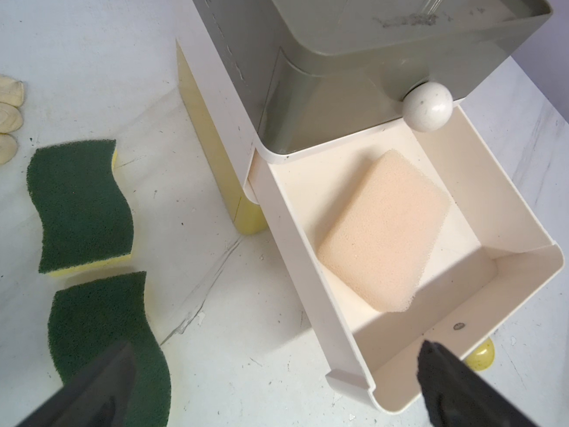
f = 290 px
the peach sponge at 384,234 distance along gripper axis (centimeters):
13
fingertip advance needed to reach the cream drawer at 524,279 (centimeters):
12
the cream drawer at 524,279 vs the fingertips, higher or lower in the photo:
higher
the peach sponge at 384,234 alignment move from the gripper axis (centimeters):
8 right, then 4 down
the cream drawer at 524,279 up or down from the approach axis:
down
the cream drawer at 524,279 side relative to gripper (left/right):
right
